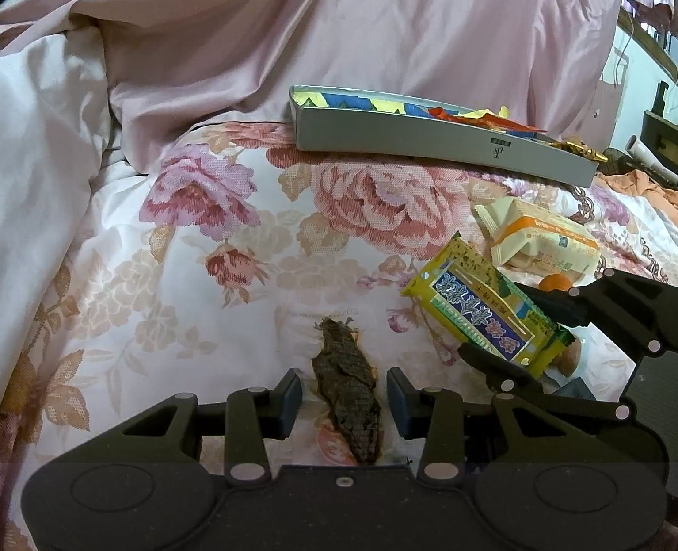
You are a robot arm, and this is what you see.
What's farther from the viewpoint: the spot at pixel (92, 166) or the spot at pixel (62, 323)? The spot at pixel (92, 166)
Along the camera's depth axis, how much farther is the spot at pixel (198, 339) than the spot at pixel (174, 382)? ~2.5cm
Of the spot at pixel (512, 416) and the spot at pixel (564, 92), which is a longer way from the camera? The spot at pixel (564, 92)
